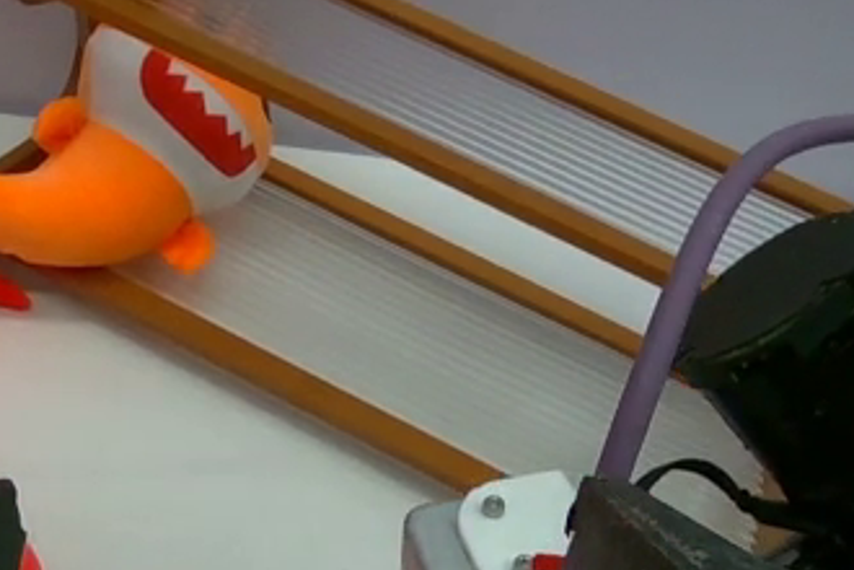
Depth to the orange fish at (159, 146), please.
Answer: 538 millimetres
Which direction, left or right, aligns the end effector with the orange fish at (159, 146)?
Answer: left
